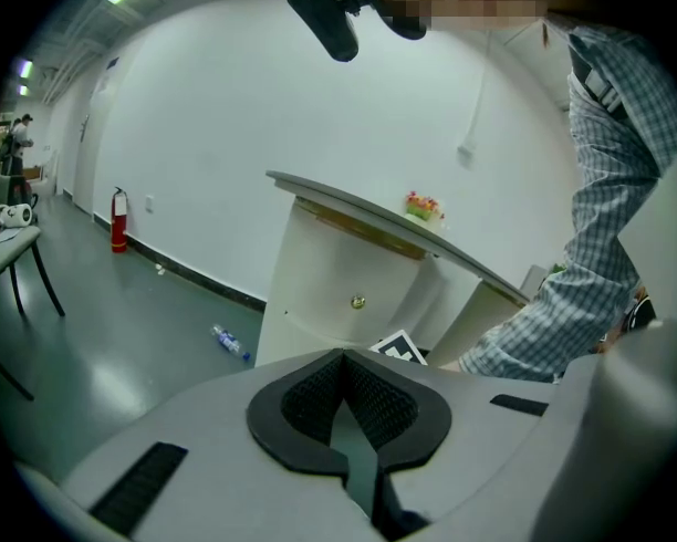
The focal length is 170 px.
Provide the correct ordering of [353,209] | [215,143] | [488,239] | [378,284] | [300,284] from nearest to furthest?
1. [353,209]
2. [378,284]
3. [300,284]
4. [215,143]
5. [488,239]

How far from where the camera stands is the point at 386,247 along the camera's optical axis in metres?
0.276

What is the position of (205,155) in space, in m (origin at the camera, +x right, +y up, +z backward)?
(-0.688, 0.595, -0.620)

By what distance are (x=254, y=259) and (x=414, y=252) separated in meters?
0.796

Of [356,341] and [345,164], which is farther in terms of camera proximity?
[345,164]

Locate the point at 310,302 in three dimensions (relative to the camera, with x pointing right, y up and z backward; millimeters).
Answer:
(-58, -65, -337)

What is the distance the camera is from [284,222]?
76.5 cm

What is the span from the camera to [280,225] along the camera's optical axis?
769 mm

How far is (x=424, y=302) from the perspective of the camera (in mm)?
914

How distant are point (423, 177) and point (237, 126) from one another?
934 mm

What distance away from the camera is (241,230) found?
776mm

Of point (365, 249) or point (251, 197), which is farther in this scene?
point (251, 197)

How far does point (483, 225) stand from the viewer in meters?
0.756

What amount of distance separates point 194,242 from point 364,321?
1.042 meters

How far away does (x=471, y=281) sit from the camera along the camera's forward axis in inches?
34.35

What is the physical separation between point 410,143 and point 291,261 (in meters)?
0.774

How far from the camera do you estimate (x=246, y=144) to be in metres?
0.620

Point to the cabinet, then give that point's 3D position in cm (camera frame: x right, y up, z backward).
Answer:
[336,295], at (-0.3, -4.7, -31.4)
